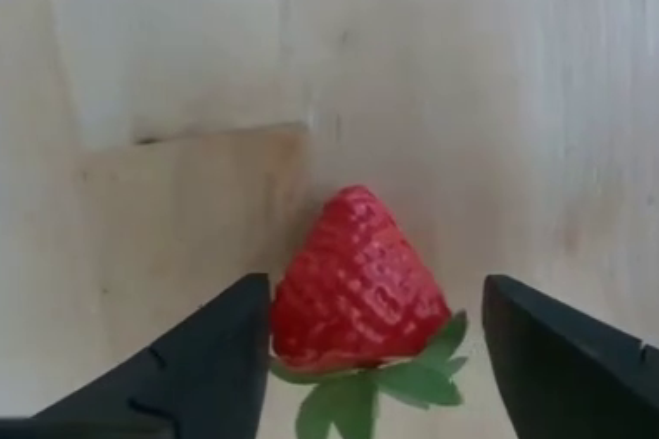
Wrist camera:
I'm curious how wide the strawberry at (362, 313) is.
0.030m
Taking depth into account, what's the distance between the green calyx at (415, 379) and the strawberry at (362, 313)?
0.018m
